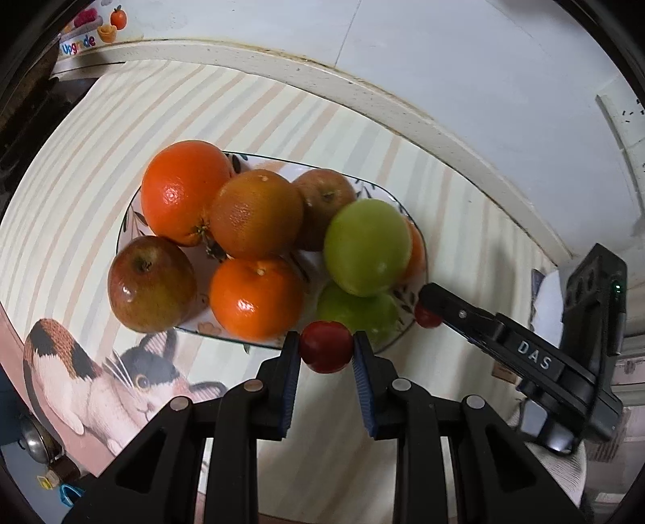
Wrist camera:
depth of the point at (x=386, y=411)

It's roughly 6.6 cm from the lens.

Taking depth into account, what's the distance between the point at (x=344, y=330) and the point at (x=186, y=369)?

I get 14.6 cm.

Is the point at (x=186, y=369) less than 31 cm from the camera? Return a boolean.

True

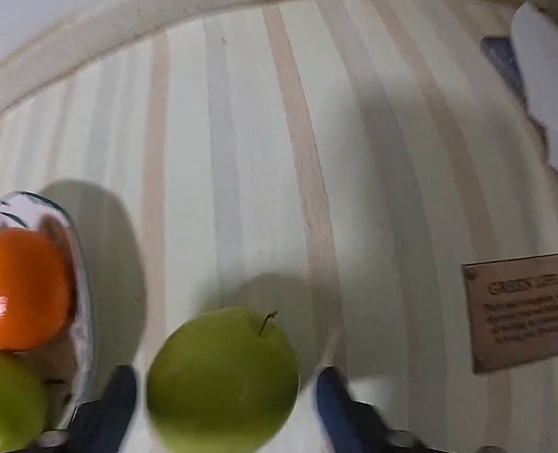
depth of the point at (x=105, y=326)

It's roughly 15.2 cm from the lens.

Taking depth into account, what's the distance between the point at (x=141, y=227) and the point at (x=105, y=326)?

I get 5.6 cm.

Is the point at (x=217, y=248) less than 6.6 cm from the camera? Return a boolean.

False

